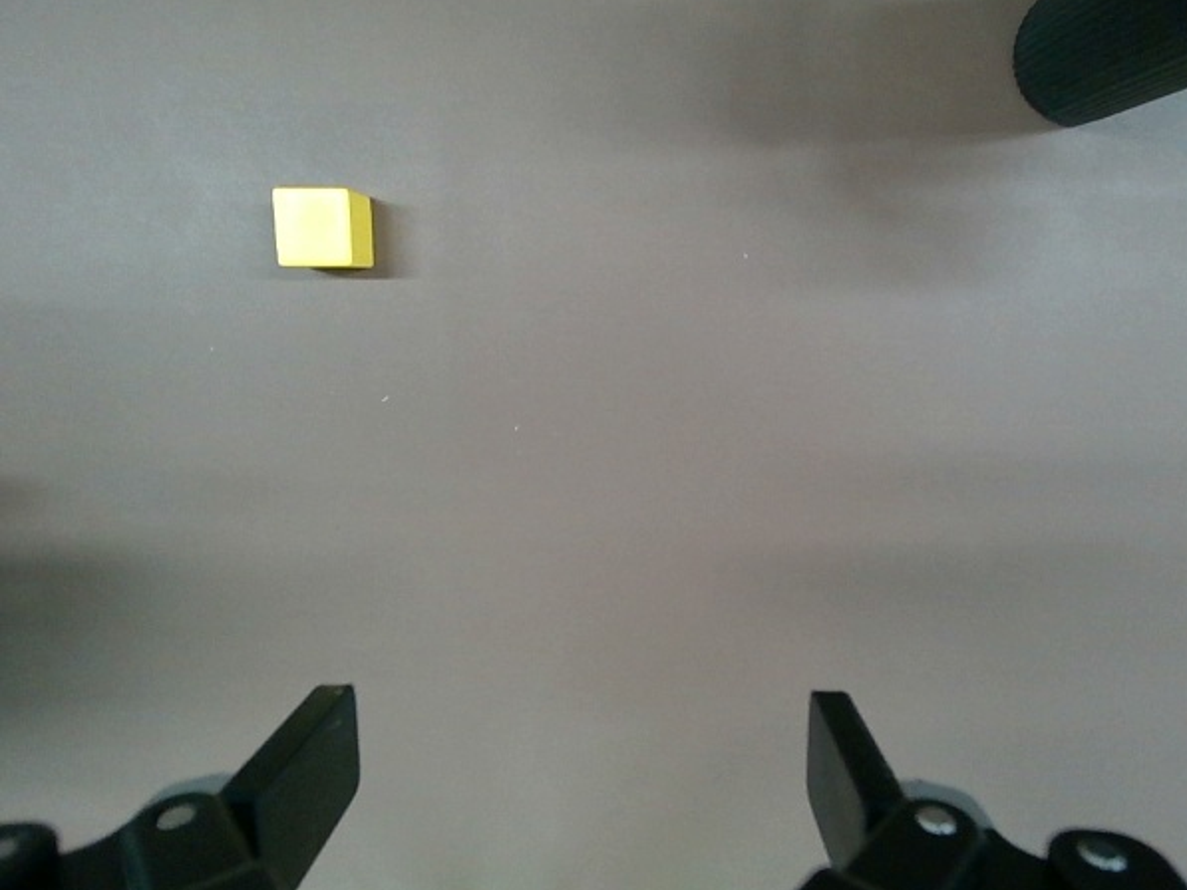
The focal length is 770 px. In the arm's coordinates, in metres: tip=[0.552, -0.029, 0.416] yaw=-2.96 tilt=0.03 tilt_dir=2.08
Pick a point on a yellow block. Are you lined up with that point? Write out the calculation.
Yellow block: pixel (321, 219)
Going straight down, the gripper lands at: (614, 427)
Gap right in the picture ≈ -0.184 m
Gap up in the picture ≈ 0.148 m
Picture right, in the arm's axes = (cos(yaw), sin(yaw)) = (cos(-2.96), sin(-2.96)) = (-0.984, -0.181)
Picture up, in the arm's axes = (-sin(yaw), cos(yaw)) = (0.181, -0.984)
Move = gap right × picture right + gap up × picture up = -0.184 × (-0.984, -0.181) + 0.148 × (0.181, -0.984) = (0.208, -0.112) m
Goal = tip + move = (0.552, -0.029) + (0.208, -0.112) = (0.760, -0.141) m
Length of the move = √(0.208² + (-0.112)²) = 0.236 m
Lined up (within 0.02 m)? 0.236 ≥ 0.02, so no
